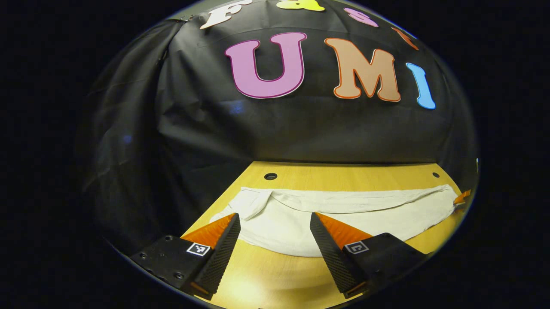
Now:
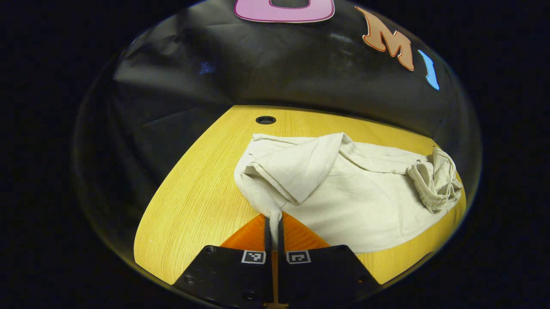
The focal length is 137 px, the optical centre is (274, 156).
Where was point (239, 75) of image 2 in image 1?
[253, 142]
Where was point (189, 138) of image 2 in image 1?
[222, 182]
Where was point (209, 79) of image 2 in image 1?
[233, 144]
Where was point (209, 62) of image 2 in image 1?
[230, 131]
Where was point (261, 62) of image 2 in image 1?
[265, 132]
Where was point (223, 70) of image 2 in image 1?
[242, 138]
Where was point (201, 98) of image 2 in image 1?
[229, 156]
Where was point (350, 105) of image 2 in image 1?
[337, 156]
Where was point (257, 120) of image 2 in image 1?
[265, 176]
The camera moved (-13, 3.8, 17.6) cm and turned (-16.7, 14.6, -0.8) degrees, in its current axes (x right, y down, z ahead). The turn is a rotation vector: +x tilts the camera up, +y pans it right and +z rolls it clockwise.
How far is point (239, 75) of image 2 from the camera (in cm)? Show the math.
Same point in image 1: (253, 142)
Lens distortion: too large to triangulate
Depth ≈ 33.9 cm
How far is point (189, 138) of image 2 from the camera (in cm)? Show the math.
Same point in image 1: (222, 182)
Lens distortion: too large to triangulate
Depth ≈ 44.6 cm
